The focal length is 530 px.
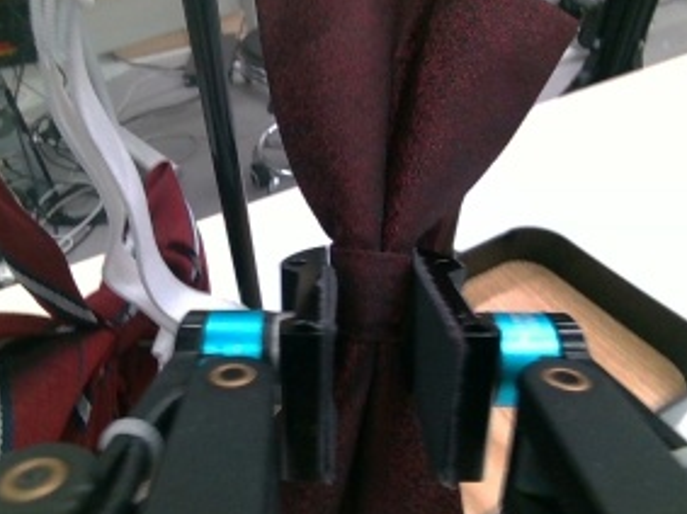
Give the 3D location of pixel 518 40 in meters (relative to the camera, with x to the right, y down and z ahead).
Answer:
(0.027, -0.033, 0.083)

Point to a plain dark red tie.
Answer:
[396,112]

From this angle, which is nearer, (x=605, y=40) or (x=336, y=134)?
(x=336, y=134)

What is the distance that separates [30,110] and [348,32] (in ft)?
6.782

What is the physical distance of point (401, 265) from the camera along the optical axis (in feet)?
0.272

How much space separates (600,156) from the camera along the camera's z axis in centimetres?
35.4

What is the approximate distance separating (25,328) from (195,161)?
156.2cm

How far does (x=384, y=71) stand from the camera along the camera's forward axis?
8.5 cm

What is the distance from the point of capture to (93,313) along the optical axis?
0.394 ft

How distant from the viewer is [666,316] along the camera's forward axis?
212mm

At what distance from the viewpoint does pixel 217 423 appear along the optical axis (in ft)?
0.196

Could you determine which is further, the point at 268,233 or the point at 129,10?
the point at 129,10

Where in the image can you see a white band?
[93,161]

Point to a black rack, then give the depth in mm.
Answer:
[217,134], 142 mm

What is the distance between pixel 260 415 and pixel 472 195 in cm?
28.3

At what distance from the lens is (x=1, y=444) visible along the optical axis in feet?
0.285

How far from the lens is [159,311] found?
120 mm

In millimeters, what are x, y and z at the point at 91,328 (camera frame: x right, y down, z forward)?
(-59, 17, 120)

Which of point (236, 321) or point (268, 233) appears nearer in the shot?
point (236, 321)

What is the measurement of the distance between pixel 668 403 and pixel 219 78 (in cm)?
17.9
